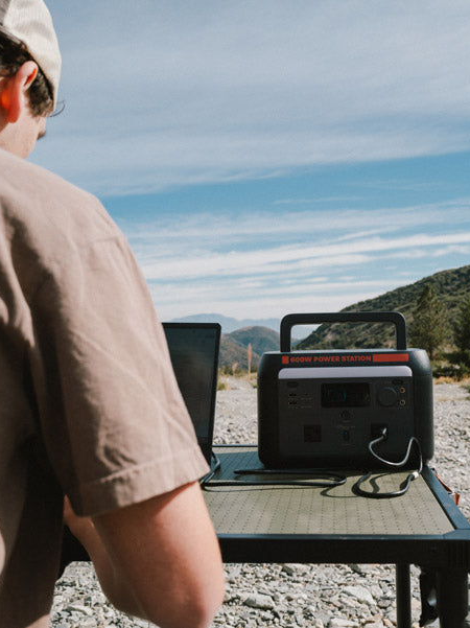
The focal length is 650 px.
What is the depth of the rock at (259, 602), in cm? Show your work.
Endpoints: (243, 600), (275, 606)
Physical span ≈ 15.1 cm
Apparent span = √((275 − 243)² + (606 − 600)²) = 33 px
Distance from the camera = focal length × physical span ÷ apparent span = 650 × 15.1 ÷ 33 = 297.4 cm
